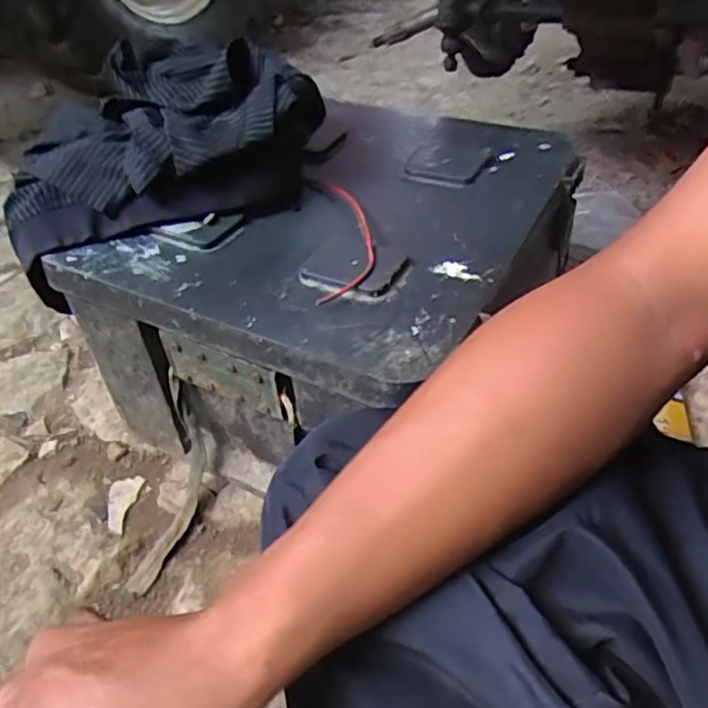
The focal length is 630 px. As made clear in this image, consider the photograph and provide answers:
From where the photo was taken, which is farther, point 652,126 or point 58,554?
point 652,126

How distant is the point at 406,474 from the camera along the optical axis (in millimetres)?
275

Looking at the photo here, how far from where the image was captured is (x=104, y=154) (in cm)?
50.2

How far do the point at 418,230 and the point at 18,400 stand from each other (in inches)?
19.49

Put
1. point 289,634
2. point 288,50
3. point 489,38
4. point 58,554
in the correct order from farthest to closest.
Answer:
point 288,50
point 489,38
point 58,554
point 289,634

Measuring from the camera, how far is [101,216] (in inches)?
19.73

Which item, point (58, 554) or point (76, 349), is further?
point (76, 349)

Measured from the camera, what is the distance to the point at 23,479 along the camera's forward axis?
616 millimetres

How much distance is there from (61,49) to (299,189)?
29.64 inches

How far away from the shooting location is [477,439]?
0.912 ft

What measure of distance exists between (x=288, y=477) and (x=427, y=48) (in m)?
1.453

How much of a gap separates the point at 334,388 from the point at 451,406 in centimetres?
14.0

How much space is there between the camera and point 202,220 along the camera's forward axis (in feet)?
1.685

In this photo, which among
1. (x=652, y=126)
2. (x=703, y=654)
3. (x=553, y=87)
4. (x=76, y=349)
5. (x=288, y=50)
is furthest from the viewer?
(x=288, y=50)

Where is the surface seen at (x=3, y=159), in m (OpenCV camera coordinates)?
(-0.632, -0.350, 1.132)

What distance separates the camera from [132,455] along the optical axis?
2.114 ft

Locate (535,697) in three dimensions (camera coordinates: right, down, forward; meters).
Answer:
(0.075, 0.143, 0.261)

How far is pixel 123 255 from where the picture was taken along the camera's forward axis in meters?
0.499

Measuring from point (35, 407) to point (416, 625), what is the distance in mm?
566

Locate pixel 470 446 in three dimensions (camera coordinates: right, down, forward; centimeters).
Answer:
(5.1, 4.1, 27.7)

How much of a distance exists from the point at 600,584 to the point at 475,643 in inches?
2.58

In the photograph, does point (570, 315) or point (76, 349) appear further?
point (76, 349)

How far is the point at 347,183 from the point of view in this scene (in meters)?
0.568
